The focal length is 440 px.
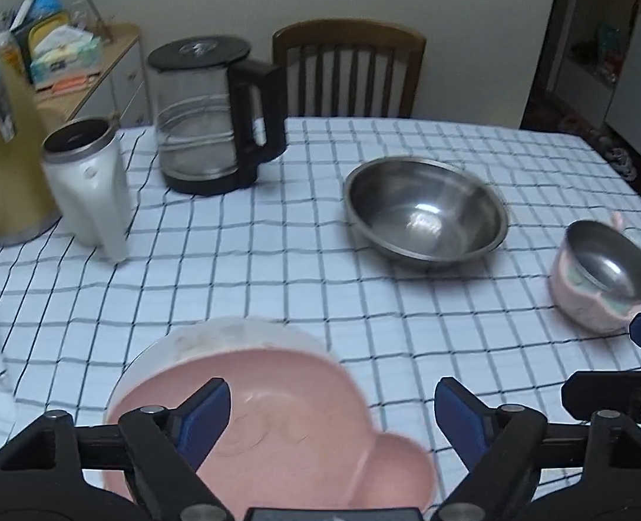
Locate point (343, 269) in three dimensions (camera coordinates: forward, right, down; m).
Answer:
(0.466, 0.024, 0.009)

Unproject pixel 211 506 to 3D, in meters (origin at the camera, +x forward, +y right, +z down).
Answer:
(0.060, -0.018, 0.038)

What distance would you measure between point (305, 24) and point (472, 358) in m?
1.04

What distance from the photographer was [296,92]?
126.2 cm

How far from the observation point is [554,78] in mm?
2742

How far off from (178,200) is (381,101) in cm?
97.2

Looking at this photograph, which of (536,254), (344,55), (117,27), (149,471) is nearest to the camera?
(149,471)

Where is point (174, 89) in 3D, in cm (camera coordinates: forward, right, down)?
(45.4, -16.5, -19.4)

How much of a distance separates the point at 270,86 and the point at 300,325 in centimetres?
24.9

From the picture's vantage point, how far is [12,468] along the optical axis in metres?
0.07

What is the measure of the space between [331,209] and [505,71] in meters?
1.12

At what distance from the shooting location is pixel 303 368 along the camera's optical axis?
0.33 metres

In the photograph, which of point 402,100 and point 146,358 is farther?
point 402,100

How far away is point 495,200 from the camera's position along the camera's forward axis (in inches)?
19.19

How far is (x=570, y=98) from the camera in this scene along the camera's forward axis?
103.38 inches

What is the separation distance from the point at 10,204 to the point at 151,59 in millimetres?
244

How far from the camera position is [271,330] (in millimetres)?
365

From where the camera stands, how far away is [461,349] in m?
0.40

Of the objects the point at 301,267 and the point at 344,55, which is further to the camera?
the point at 344,55

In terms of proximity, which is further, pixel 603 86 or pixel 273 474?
pixel 603 86

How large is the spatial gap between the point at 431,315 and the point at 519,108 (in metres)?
1.29

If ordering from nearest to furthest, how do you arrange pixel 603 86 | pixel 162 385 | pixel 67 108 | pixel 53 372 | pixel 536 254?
pixel 162 385, pixel 53 372, pixel 536 254, pixel 67 108, pixel 603 86

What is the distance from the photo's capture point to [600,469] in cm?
6.2
